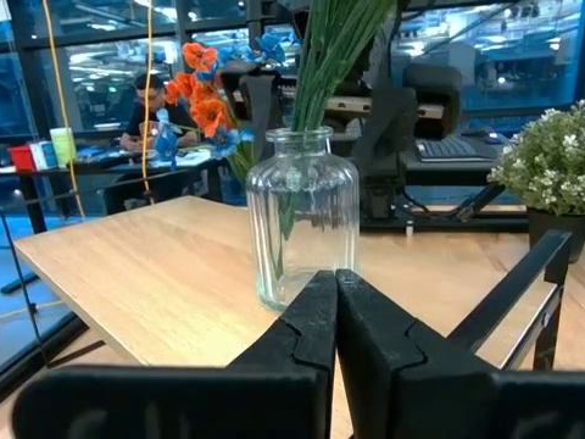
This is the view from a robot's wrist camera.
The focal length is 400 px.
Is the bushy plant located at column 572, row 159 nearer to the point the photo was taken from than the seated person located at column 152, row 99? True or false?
true

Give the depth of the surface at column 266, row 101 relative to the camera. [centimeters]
Depth: 31.6 cm.

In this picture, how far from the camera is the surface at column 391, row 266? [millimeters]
About 617 mm.

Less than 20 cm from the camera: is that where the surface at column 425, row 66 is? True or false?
false

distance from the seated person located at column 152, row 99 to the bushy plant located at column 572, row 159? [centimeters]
Around 285.0 cm, point to point.

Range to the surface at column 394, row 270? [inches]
Close to 23.7 in.

